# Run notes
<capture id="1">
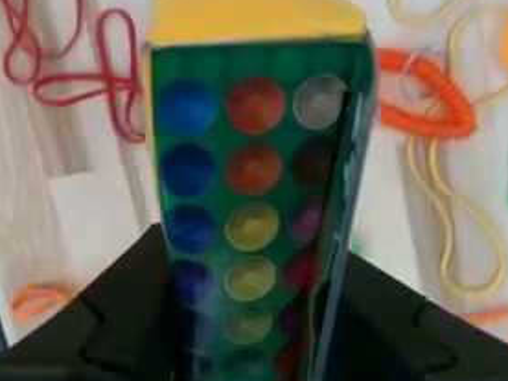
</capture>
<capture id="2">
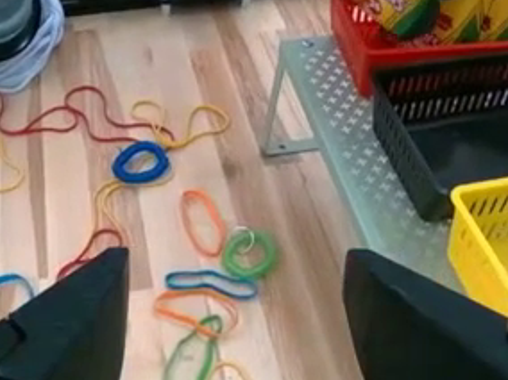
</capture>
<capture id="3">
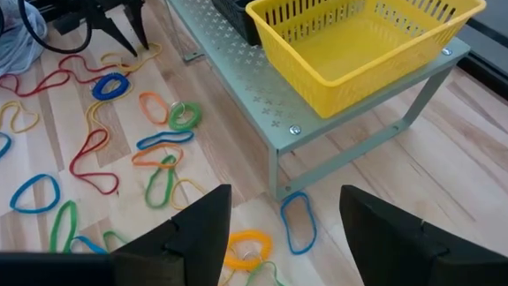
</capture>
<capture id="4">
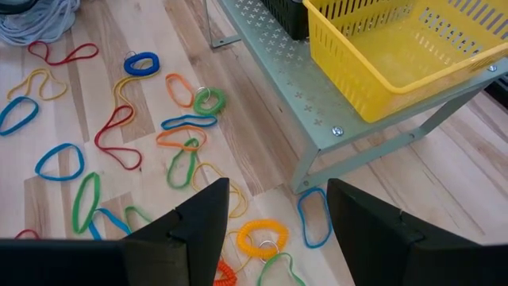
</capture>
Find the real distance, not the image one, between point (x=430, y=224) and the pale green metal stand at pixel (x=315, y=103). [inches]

around 6.6in

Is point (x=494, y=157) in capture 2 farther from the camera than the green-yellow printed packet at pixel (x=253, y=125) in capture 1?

yes

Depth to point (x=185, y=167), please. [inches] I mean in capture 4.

around 13.6in

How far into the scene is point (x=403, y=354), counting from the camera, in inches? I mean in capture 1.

around 2.6in

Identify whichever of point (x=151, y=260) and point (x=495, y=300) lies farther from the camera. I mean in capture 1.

point (x=495, y=300)

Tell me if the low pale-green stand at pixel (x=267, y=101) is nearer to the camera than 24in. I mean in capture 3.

yes

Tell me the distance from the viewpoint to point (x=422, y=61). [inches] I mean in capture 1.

around 10.9in

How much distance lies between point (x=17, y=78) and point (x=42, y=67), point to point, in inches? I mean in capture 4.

around 1.6in

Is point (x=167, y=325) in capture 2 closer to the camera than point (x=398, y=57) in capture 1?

no

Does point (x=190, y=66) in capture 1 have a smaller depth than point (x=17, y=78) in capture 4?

yes

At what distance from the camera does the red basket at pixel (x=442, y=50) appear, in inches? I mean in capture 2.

around 16.5in

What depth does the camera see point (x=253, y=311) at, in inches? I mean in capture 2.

around 19.7in

